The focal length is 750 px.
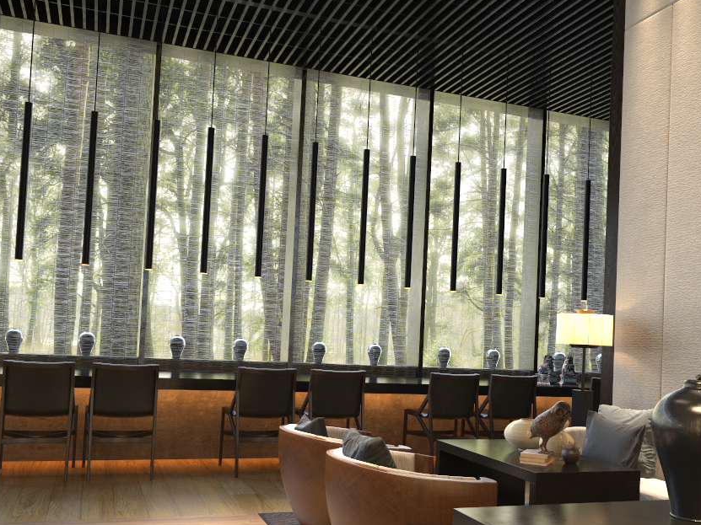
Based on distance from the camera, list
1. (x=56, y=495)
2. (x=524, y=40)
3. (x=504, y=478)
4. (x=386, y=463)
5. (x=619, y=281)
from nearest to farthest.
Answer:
(x=386, y=463), (x=504, y=478), (x=56, y=495), (x=619, y=281), (x=524, y=40)

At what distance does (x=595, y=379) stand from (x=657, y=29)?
10.1 feet

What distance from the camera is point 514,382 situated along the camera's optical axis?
6393mm

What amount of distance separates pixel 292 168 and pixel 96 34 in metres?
2.31

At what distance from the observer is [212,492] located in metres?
4.97

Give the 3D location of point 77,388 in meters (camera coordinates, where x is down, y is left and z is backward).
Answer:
(1.01, 2.19, -6.02)

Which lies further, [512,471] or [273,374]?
[273,374]

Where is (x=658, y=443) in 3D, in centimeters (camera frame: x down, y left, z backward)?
(62, -106, -250)

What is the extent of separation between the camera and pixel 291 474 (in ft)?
12.1

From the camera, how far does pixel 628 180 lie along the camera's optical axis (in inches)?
206

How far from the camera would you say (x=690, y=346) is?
452 centimetres

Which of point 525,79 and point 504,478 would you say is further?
point 525,79

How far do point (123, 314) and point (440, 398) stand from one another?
15107mm

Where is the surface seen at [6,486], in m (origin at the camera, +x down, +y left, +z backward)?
(1.48, 2.27, -4.91)

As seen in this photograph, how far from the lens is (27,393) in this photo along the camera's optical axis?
17.1ft

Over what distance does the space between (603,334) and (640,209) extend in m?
0.91

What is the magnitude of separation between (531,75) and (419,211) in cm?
188

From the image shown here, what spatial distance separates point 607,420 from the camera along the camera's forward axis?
4.37 metres

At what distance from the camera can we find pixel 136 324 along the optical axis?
65.1ft

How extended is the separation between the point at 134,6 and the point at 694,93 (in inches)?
187

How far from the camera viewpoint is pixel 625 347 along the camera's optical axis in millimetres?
5085

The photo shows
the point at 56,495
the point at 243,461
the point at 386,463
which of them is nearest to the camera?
the point at 386,463

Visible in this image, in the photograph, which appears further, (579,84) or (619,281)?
(579,84)
